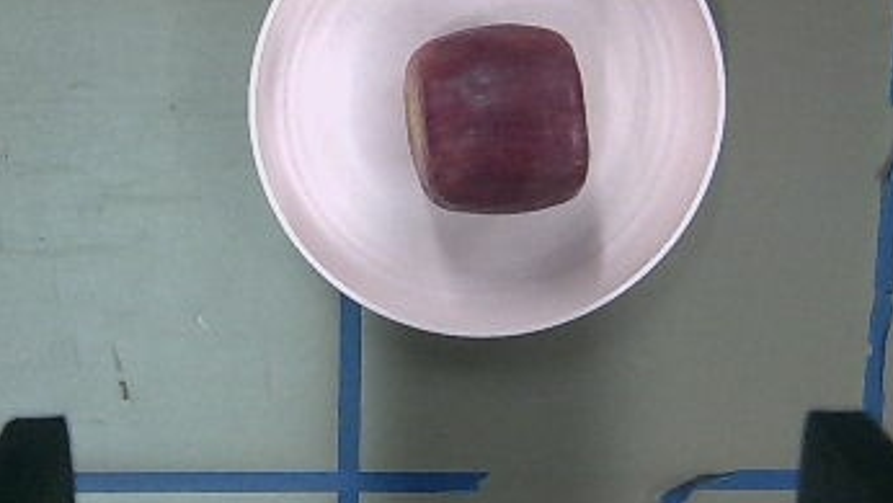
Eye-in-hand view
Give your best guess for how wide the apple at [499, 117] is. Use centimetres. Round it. 7cm
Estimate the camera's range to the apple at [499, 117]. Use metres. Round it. 0.44m
